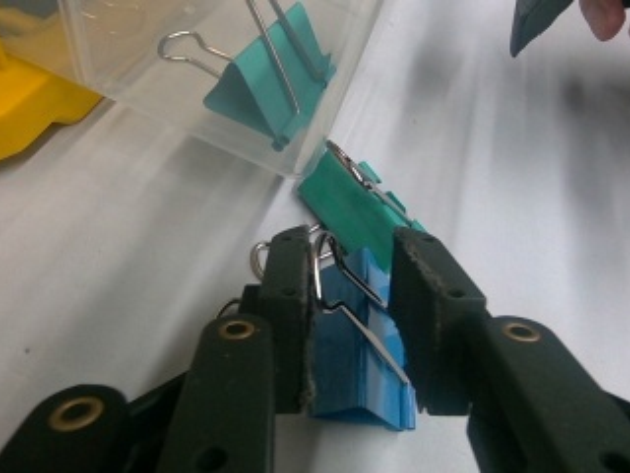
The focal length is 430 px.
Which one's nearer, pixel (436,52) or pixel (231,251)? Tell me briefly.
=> Pixel (231,251) is closer.
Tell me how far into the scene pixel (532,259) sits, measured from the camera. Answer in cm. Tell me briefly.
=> It's roughly 15.7 cm from the lens.
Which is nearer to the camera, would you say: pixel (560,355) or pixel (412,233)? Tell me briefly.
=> It's pixel (560,355).
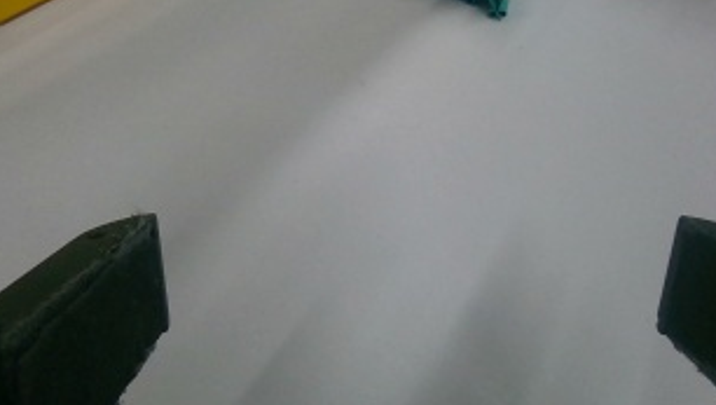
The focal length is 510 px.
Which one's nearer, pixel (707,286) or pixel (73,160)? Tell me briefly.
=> Pixel (707,286) is closer.
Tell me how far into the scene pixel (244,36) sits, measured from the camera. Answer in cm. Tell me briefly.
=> It's roughly 20.0 cm from the lens.
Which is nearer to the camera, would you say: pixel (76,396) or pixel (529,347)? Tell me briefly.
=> It's pixel (76,396).
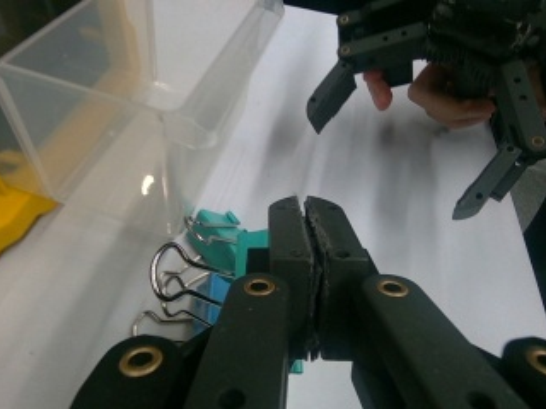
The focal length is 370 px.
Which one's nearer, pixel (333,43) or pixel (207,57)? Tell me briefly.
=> Pixel (207,57) is closer.
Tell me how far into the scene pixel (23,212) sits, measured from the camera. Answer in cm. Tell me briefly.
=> It's roughly 18.2 cm from the lens.
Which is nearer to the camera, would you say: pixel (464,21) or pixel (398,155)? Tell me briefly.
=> It's pixel (464,21).
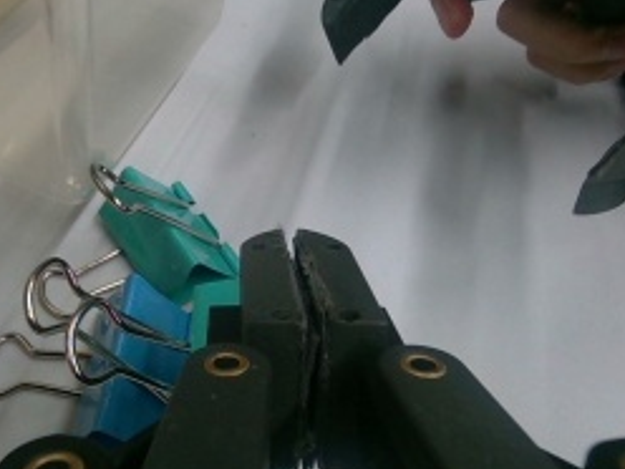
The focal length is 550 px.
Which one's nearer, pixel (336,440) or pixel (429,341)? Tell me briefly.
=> Pixel (336,440) is closer.
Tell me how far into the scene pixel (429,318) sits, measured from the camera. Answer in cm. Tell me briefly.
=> It's roughly 18.3 cm from the lens.
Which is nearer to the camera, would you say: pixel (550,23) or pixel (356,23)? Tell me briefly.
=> It's pixel (356,23).
